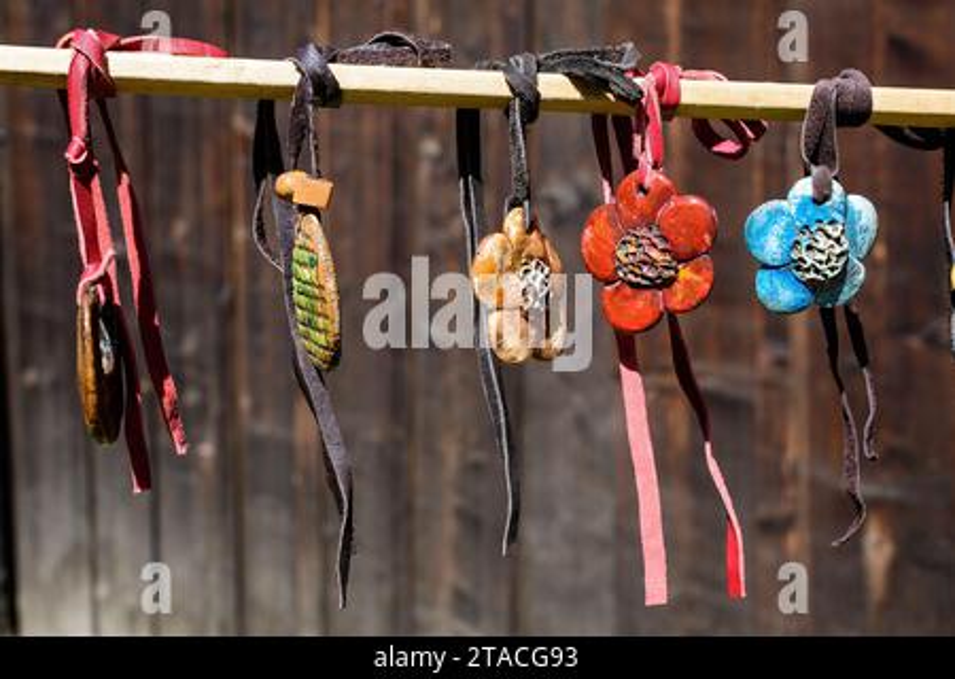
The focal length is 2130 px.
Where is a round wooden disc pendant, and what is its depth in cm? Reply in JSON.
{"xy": [98, 368], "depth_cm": 65.7}
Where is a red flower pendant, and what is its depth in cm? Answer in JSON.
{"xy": [650, 251], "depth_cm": 68.5}
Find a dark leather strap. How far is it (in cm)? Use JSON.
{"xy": [287, 215], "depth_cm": 67.7}
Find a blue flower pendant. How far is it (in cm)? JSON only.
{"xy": [811, 247], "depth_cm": 68.6}
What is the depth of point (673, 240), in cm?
68.4
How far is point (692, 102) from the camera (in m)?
0.689
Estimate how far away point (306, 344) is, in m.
0.668
